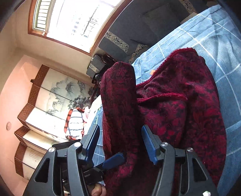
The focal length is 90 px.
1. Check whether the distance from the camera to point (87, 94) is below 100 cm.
no
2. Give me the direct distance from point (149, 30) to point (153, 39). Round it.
13 cm
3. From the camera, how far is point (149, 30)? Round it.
76 cm
